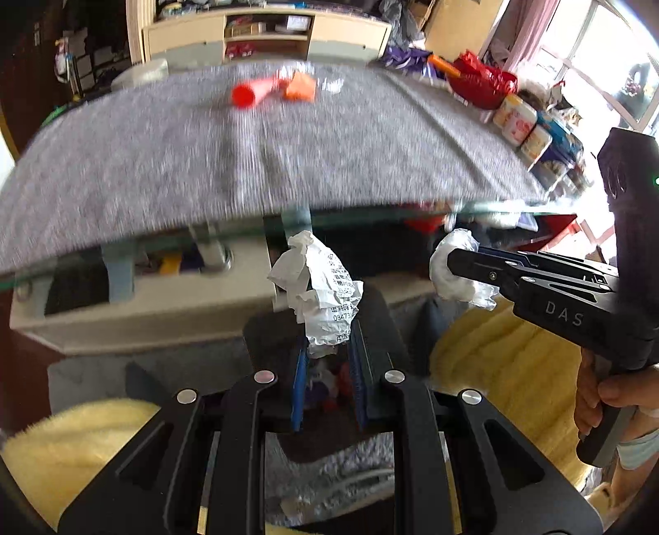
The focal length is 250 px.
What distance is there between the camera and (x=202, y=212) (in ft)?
0.571

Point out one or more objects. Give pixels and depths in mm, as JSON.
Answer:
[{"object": "grey table", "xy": [206, 165], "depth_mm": 200}, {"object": "red basket", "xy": [482, 82], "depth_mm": 416}, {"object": "crumpled white printed paper", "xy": [323, 292], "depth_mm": 108}, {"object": "dark bin", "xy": [330, 383], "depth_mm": 458}, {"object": "low shelf", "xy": [144, 296], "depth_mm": 279}]

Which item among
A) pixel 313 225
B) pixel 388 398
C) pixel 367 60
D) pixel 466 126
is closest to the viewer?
pixel 388 398

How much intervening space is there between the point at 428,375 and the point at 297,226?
432 mm

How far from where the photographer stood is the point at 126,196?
168 mm

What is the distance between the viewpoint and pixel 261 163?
0.698ft

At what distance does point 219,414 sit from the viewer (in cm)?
6.2

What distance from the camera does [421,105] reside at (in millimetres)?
367

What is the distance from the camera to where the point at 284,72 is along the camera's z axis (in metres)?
0.308

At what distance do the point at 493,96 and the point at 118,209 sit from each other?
0.743m

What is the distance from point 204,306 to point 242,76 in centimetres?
36.9

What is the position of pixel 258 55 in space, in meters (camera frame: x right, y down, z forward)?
(-0.455, -1.323, 1.150)

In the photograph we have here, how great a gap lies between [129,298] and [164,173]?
0.198 m

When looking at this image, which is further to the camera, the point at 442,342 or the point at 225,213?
the point at 442,342

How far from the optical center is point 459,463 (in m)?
0.045

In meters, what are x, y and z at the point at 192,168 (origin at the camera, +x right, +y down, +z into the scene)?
(-0.127, -0.089, 0.196)

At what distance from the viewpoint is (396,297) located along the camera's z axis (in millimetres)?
553
